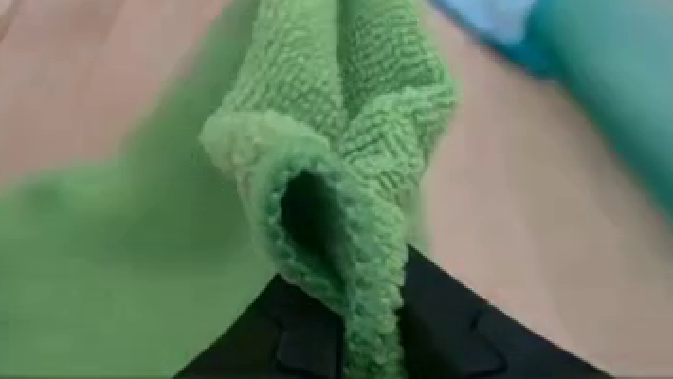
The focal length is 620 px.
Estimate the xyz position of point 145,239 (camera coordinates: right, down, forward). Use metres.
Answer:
(-0.064, 0.017, 0.203)

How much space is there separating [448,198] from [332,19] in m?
0.160

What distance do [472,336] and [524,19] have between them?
1.050ft

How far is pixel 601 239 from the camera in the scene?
26.3cm

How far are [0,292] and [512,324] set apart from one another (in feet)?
0.549

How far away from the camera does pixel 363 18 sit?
11.4 cm

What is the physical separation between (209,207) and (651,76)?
205mm

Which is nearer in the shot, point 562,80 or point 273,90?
point 273,90

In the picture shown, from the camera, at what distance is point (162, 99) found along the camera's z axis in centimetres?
26.1

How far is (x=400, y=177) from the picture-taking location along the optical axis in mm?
96

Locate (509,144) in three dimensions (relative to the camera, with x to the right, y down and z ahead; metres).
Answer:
(0.080, -0.021, 0.293)

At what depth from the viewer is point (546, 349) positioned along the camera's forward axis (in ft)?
0.220

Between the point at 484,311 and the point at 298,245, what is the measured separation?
25 mm

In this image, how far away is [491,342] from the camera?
0.222 feet

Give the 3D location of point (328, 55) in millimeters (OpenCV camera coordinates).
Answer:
(-1, -23, 105)

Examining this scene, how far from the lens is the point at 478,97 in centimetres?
31.5

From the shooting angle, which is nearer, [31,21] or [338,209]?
[338,209]

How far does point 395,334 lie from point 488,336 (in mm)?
13

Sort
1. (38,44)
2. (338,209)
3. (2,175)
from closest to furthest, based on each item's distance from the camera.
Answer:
(338,209)
(2,175)
(38,44)

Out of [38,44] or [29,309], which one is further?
[38,44]

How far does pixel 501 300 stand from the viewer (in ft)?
0.754

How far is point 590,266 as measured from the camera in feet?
0.824

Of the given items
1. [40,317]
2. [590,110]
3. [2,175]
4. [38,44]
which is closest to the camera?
[40,317]
